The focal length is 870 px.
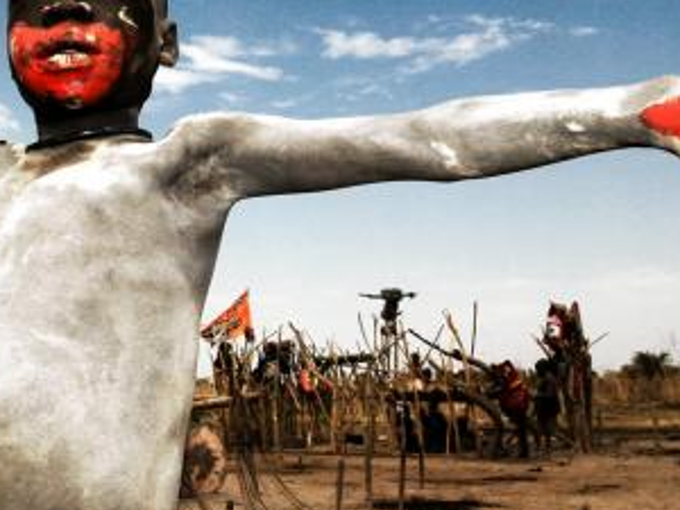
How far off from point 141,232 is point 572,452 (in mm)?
17821

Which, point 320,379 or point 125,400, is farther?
point 320,379

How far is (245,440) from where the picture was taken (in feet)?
33.4

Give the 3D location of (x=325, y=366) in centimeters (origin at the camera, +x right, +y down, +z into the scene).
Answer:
(-36, 242, 1947)

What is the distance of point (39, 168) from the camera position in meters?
1.98

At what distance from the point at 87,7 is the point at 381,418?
19.0 metres

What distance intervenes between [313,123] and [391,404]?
49.9 ft

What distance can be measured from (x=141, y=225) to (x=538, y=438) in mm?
17669

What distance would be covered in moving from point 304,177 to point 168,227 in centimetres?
32

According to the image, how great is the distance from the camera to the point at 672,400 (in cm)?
3312

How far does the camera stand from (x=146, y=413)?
1708mm

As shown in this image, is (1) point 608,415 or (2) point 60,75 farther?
(1) point 608,415

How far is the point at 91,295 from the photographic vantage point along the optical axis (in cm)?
173

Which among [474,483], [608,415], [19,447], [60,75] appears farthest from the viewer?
[608,415]

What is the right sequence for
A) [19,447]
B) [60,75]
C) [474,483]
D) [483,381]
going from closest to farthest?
1. [19,447]
2. [60,75]
3. [474,483]
4. [483,381]

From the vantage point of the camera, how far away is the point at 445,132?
173 centimetres

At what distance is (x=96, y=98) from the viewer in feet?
6.64

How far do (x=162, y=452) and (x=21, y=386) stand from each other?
0.30m

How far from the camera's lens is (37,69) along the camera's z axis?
2.01m

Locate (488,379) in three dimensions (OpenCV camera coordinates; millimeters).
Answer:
(3137, 2641, 19369)

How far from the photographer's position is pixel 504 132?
1.69 meters

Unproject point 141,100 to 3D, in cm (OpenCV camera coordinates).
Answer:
(-51, -40, 219)
